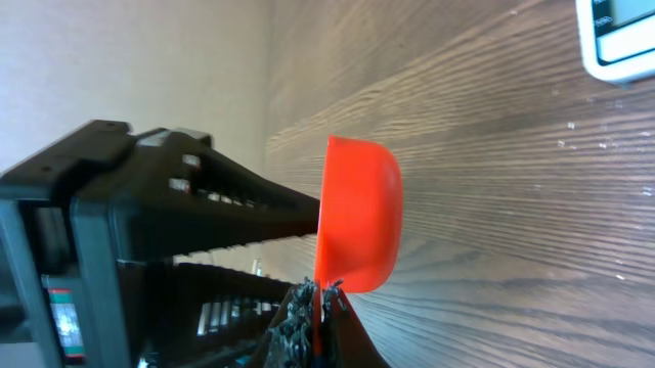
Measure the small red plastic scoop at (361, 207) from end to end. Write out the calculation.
Real span ≈ 5.7 cm
Edge pixels: (354, 291), (367, 141)
Apparent span = √((367 - 354)² + (291 - 141)²) = 151 px
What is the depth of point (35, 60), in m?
0.606
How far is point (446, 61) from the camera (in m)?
0.272
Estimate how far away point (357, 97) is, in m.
0.407
